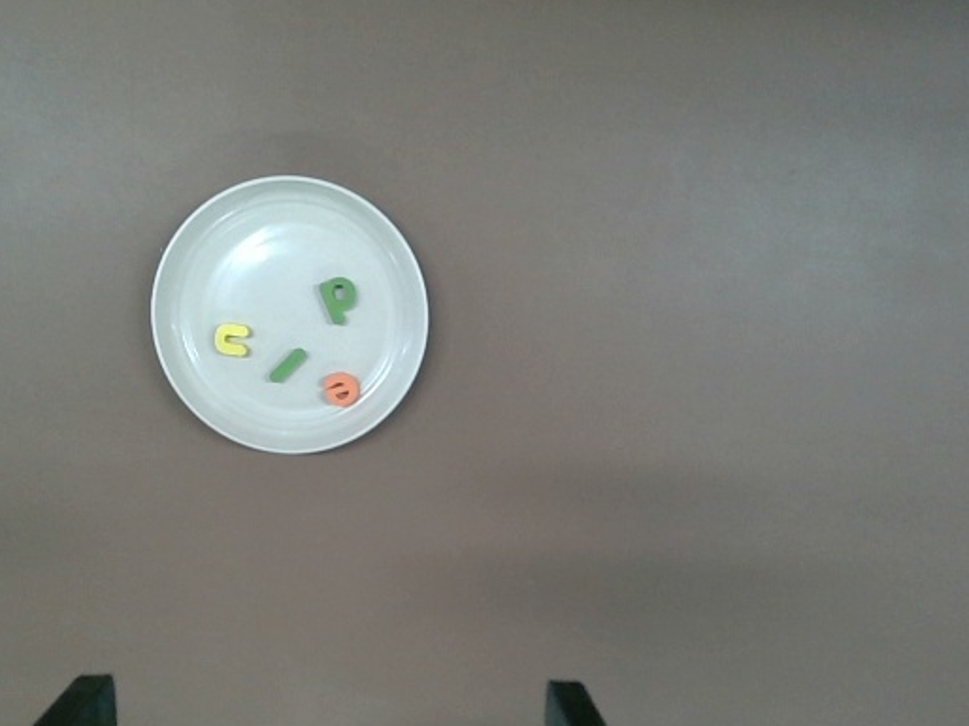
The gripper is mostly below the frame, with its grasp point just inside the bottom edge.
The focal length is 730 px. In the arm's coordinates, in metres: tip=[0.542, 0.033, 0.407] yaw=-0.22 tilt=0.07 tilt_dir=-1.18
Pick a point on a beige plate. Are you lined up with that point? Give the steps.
Beige plate: pixel (223, 259)
Where the gripper would land: (345, 420)
Offset right in the picture ≈ -0.086 m
Offset up in the picture ≈ 0.121 m
Picture right, in the arm's axes = (cos(yaw), sin(yaw)) = (cos(-0.22), sin(-0.22)) = (0.976, -0.218)
Picture up, in the arm's axes = (-sin(yaw), cos(yaw)) = (0.218, 0.976)
Move = offset right · picture right + offset up · picture up = -0.086 · (0.976, -0.218) + 0.121 · (0.218, 0.976) = (-0.058, 0.137) m
Target = tip + move = (0.542, 0.033) + (-0.058, 0.137) = (0.484, 0.170) m
Length of the move = √((-0.058)² + 0.137²) = 0.149 m
Lined up (within 0.02 m)? 0.149 ≥ 0.02, so no
